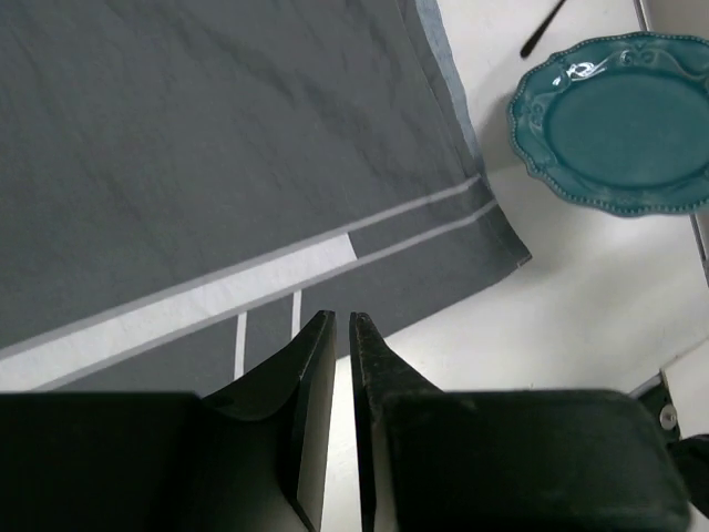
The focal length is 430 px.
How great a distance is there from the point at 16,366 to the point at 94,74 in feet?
0.68

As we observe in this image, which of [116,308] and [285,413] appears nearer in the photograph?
[285,413]

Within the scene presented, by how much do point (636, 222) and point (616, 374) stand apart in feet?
0.60

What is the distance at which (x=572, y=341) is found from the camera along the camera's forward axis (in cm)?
47.6

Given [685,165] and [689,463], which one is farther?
[689,463]

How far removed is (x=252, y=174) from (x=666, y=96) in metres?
0.36

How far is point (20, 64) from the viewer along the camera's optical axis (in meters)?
0.29

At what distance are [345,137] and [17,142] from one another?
0.23m

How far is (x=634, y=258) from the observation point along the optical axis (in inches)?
20.15

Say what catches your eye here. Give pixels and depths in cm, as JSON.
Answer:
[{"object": "plate", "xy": [619, 122], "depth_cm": 37.8}]

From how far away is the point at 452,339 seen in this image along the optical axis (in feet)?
1.38

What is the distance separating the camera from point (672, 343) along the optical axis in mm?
536

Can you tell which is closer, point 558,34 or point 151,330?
point 151,330

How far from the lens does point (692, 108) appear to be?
35.8 centimetres

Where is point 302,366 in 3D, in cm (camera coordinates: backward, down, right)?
(-9.5, 2.1, -1.2)

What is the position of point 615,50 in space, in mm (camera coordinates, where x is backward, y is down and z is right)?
(-390, -202, 235)

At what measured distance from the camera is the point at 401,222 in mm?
395

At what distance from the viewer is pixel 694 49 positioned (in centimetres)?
36.3
